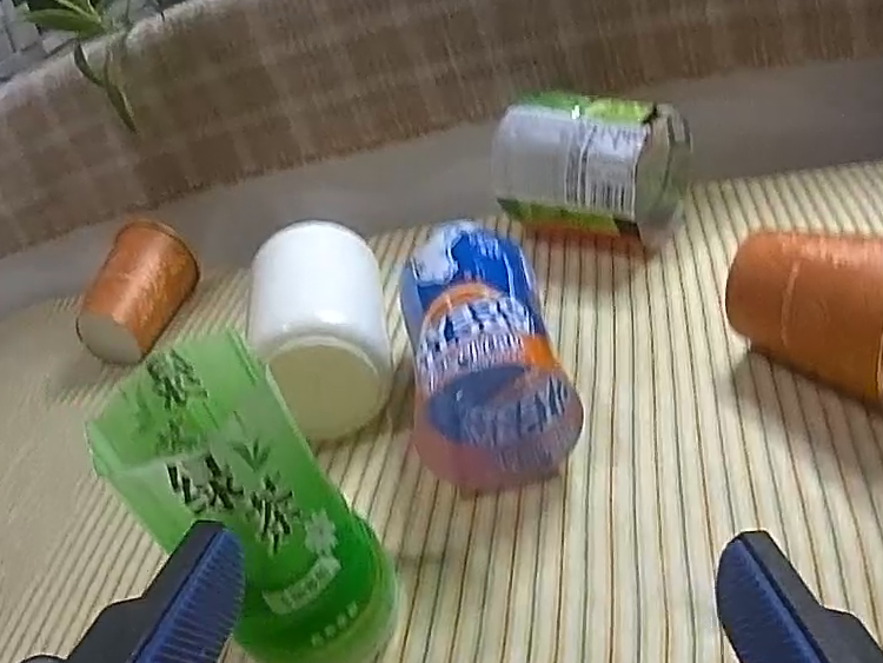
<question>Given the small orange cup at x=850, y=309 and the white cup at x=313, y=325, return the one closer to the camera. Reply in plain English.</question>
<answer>The small orange cup is nearer the lens.</answer>
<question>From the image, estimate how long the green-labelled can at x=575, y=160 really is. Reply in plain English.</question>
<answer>116 millimeters or so.</answer>
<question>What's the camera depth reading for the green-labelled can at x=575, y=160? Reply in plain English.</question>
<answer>I'd say 383 millimeters.</answer>
